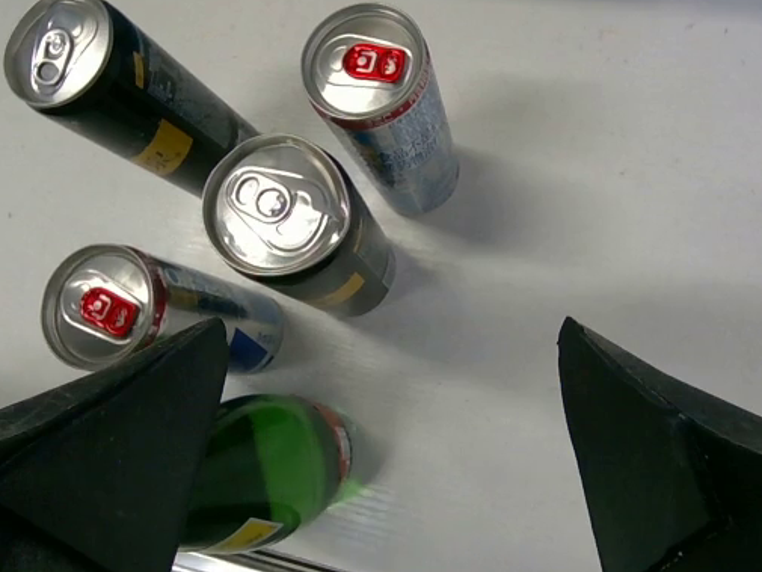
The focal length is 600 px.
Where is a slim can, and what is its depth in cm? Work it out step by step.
Position in the image: (365, 62)
Endpoints: (331, 128), (438, 92)
Size in pixels = √((438 − 331)² + (128 − 92)²) = 113 px
Physical size ≈ 4.8 cm
Distance = focal length × physical size / size in pixels = 600 × 4.8 / 113 = 25.5 cm
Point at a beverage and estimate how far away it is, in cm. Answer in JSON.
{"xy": [115, 298], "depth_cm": 23.5}
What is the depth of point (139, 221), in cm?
39.1
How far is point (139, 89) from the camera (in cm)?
26.1
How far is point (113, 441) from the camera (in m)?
0.095
